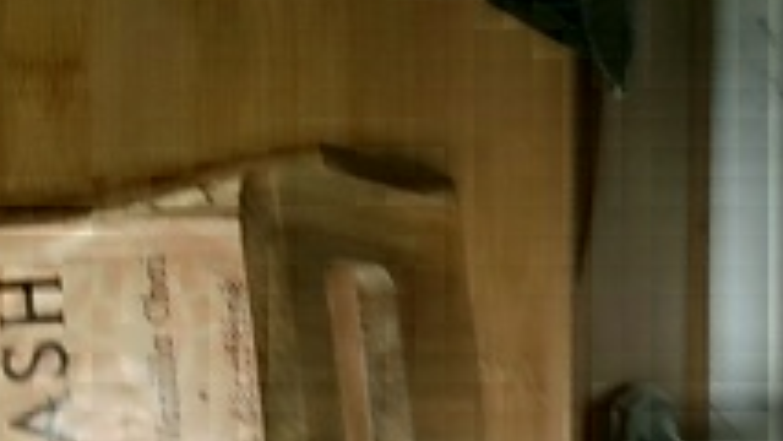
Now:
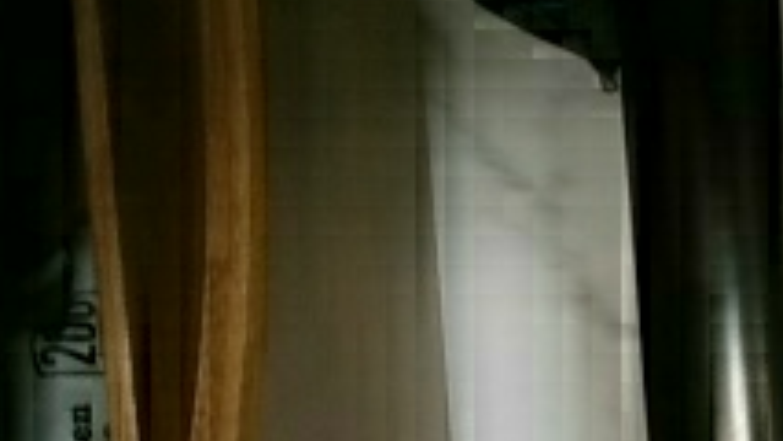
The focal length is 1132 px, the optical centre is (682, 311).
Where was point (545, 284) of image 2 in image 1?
out of view
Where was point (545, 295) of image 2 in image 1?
out of view
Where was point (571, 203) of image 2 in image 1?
out of view
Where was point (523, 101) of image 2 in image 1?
out of view
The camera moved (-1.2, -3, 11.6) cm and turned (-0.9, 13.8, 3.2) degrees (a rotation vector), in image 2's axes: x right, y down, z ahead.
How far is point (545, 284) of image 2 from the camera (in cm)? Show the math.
Same point in image 1: out of view, so can't triangulate
Estimated depth ≈ 22.4 cm
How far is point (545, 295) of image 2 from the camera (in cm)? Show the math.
Same point in image 1: out of view, so can't triangulate
Estimated depth ≈ 22.4 cm
